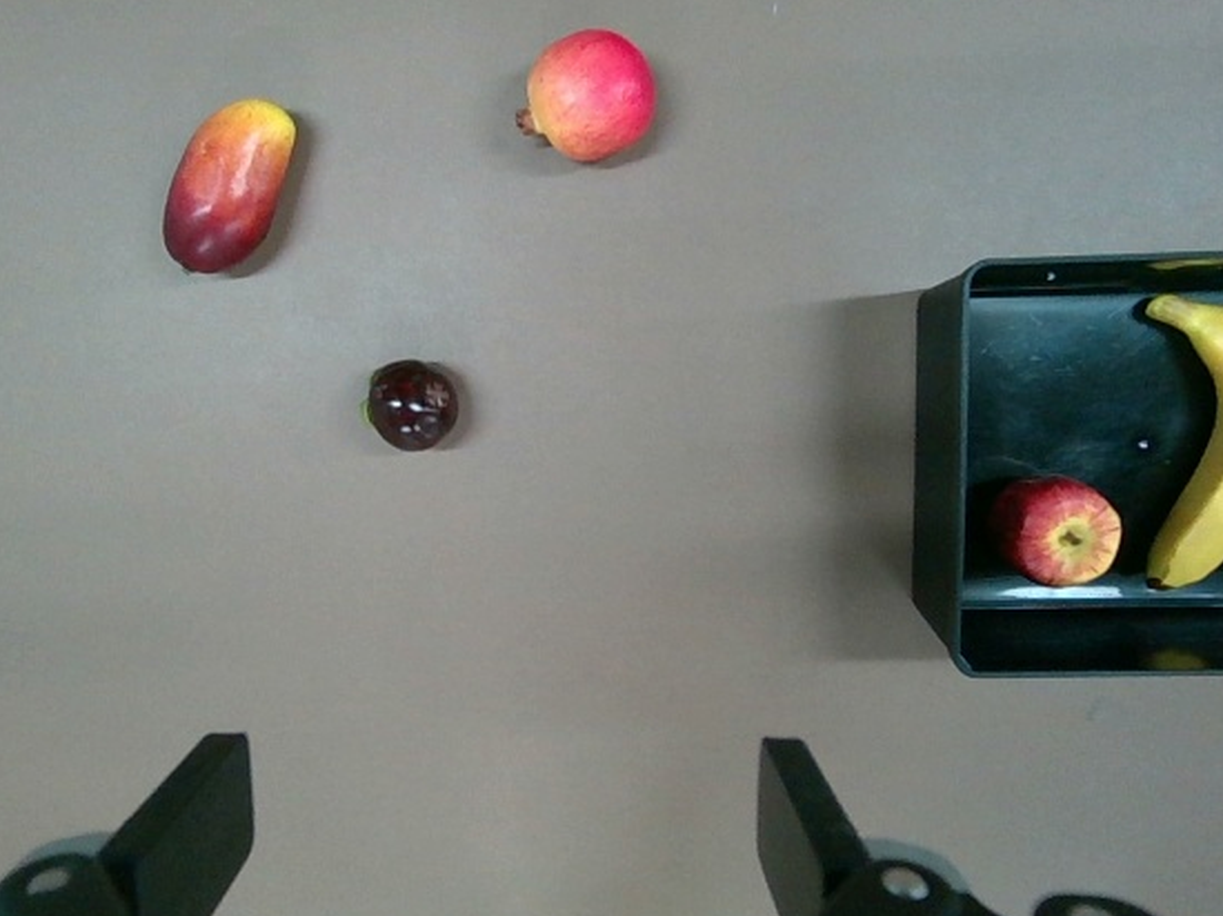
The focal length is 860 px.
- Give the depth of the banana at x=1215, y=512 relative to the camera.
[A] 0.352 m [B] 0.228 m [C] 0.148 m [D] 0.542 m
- D
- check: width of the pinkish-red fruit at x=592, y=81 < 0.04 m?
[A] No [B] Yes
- A
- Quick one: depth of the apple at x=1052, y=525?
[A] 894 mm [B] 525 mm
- B
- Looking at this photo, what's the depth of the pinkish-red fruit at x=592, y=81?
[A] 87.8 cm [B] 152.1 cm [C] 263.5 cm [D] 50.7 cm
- D
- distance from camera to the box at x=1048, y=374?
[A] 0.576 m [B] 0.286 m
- A
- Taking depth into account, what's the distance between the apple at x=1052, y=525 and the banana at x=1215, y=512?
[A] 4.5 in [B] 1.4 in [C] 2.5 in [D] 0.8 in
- A
